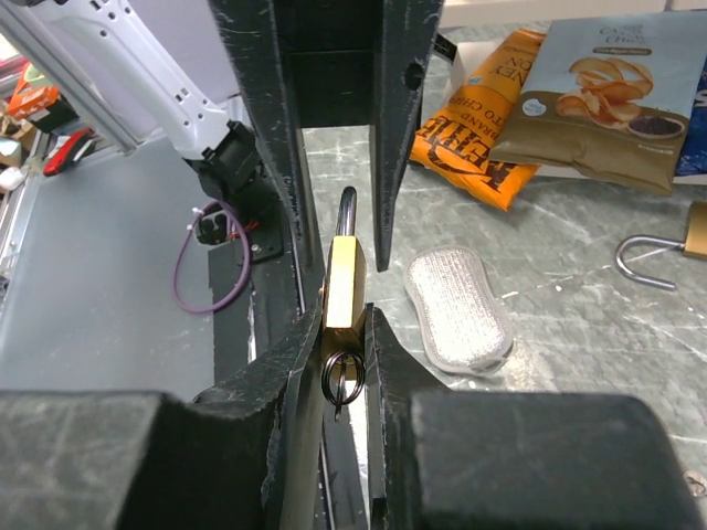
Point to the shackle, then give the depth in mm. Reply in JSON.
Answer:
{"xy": [347, 212], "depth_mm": 146}

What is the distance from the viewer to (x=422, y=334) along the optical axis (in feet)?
1.553

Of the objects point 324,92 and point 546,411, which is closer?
point 546,411

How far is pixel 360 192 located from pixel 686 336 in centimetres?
41.2

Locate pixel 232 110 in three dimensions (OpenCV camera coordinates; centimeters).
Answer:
(-23.8, -28.0, 79.8)

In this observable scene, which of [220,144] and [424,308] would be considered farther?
[220,144]

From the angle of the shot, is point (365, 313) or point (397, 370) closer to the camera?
point (397, 370)

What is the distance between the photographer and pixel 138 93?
0.454m

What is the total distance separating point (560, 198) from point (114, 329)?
623 millimetres

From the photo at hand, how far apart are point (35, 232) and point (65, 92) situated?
257mm

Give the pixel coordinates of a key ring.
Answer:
(340, 381)

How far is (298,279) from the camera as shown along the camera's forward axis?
1.871ft

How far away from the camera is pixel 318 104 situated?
202 millimetres

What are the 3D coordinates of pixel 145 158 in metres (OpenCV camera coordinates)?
(-0.401, -0.193, 0.800)

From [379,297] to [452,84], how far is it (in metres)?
0.347

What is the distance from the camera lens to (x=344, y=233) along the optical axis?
0.450 feet

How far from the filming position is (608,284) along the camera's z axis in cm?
46.0

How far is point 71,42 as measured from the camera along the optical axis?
0.667 m

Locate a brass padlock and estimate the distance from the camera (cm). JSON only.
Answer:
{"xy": [345, 276], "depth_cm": 12.5}

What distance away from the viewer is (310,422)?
9.6 cm
